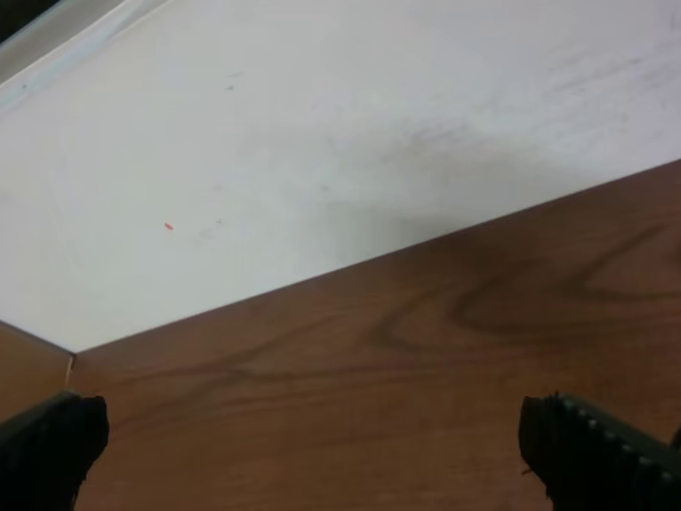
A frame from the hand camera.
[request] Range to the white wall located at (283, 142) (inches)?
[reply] about 16.5 inches
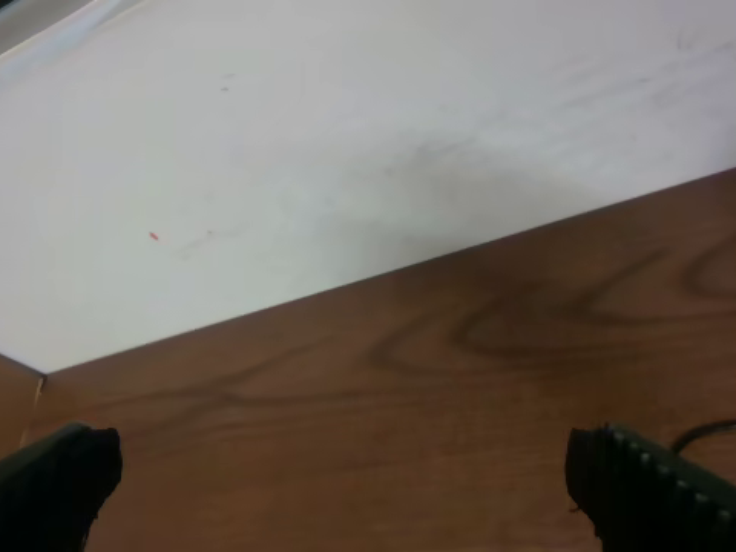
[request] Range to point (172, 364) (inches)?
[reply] about 24.6 inches
